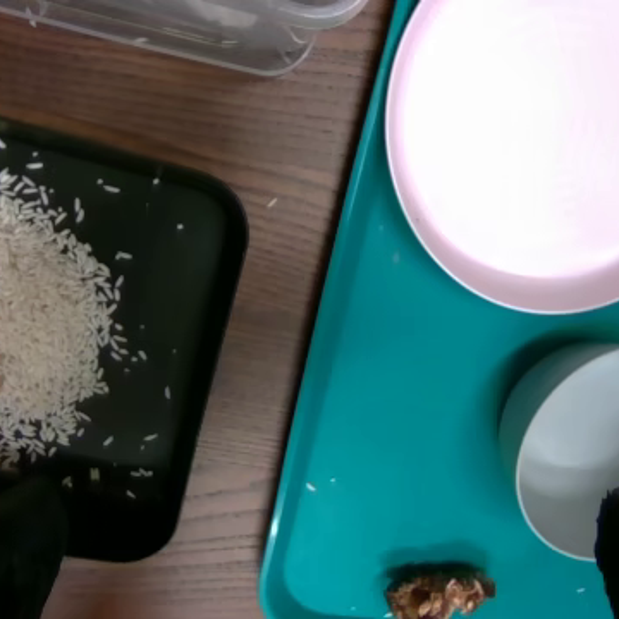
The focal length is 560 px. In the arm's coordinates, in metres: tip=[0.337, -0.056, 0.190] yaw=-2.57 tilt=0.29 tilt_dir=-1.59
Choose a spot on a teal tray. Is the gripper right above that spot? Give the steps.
Teal tray: pixel (394, 489)
Spot straight below the gripper: (268, 293)
Error right in the picture ≈ 0.070 m
Error up in the picture ≈ -0.115 m
Picture right, in the arm's axes = (cos(yaw), sin(yaw)) = (cos(-2.57), sin(-2.57)) = (-0.841, -0.541)
Picture up, in the arm's axes = (-sin(yaw), cos(yaw)) = (0.541, -0.841)
Move = error right * picture right + error up * picture up = 0.070 * (-0.841, -0.541) + (-0.115) * (0.541, -0.841) = (-0.121, 0.059) m
Goal = tip + move = (0.337, -0.056) + (-0.121, 0.059) = (0.216, 0.003) m
Length of the move = sqrt((-0.121)^2 + 0.059^2) = 0.135 m
Lined up (within 0.02 m)? 0.135 >= 0.02, so no
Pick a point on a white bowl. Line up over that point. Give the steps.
White bowl: pixel (616, 411)
Spot straight below the gripper: (268, 293)
Error right in the picture ≈ 0.201 m
Error up in the picture ≈ -0.072 m
Picture right, in the arm's axes = (cos(yaw), sin(yaw)) = (cos(-2.57), sin(-2.57)) = (-0.841, -0.541)
Picture up, in the arm's axes = (-sin(yaw), cos(yaw)) = (0.541, -0.841)
Move = error right * picture right + error up * picture up = 0.201 * (-0.841, -0.541) + (-0.072) * (0.541, -0.841) = (-0.208, -0.048) m
Goal = tip + move = (0.337, -0.056) + (-0.208, -0.048) = (0.129, -0.104) m
Length of the move = sqrt((-0.208)^2 + (-0.048)^2) = 0.213 m
Lined up to begin with (within 0.02 m)? 0.213 >= 0.02, so no
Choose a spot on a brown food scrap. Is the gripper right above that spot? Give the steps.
Brown food scrap: pixel (432, 592)
Spot straight below the gripper: (268, 293)
Error right in the picture ≈ 0.091 m
Error up in the picture ≈ -0.174 m
Picture right, in the arm's axes = (cos(yaw), sin(yaw)) = (cos(-2.57), sin(-2.57)) = (-0.841, -0.541)
Picture up, in the arm's axes = (-sin(yaw), cos(yaw)) = (0.541, -0.841)
Move = error right * picture right + error up * picture up = 0.091 * (-0.841, -0.541) + (-0.174) * (0.541, -0.841) = (-0.171, 0.097) m
Goal = tip + move = (0.337, -0.056) + (-0.171, 0.097) = (0.166, 0.041) m
Length of the move = sqrt((-0.171)^2 + 0.097^2) = 0.197 m
Lined up (within 0.02 m)? 0.197 >= 0.02, so no
